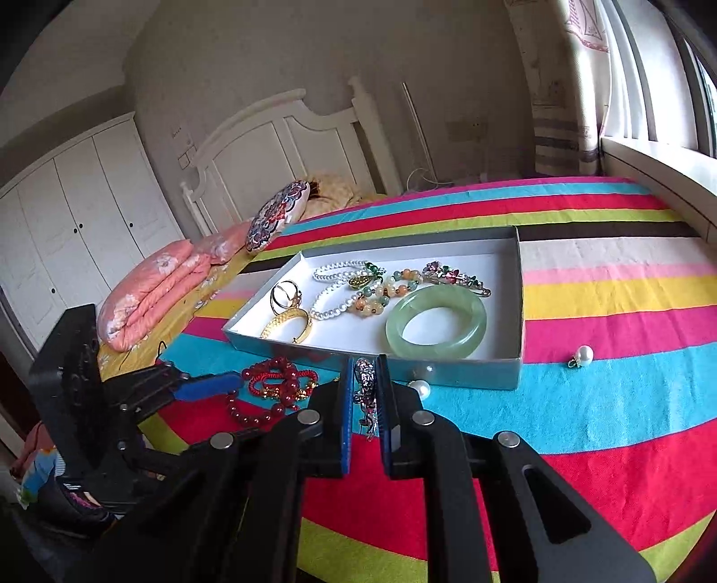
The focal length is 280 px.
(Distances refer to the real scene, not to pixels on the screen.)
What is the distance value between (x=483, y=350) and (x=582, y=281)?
127 mm

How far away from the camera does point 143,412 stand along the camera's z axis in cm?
15.2

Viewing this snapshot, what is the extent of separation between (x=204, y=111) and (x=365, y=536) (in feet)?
6.57

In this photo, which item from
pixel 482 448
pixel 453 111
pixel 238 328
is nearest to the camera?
pixel 482 448

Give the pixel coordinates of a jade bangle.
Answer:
(430, 351)

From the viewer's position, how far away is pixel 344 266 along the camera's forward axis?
0.37m

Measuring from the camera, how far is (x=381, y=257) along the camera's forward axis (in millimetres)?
340

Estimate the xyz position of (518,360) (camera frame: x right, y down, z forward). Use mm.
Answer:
(87, 35, 133)

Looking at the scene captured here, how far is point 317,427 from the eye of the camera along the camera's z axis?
0.07 meters

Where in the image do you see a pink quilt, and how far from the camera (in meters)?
[153,296], 1.036 meters

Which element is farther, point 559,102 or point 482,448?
point 559,102

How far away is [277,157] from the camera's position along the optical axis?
1.27 metres

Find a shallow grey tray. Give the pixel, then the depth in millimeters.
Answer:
(471, 370), 153 millimeters

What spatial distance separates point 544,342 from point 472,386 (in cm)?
6.6

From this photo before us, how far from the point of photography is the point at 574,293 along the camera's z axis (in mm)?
187

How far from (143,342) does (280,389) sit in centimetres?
108.4

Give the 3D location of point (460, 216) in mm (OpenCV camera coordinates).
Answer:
(148, -121, 383)

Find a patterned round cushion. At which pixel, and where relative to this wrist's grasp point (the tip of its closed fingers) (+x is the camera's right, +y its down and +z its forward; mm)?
[278, 215], offset (-309, -341, 844)

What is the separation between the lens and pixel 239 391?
24.1cm

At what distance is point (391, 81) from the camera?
0.88 meters

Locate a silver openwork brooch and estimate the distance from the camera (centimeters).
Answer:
(365, 388), 11.5 centimeters

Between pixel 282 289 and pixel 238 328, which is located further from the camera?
pixel 282 289
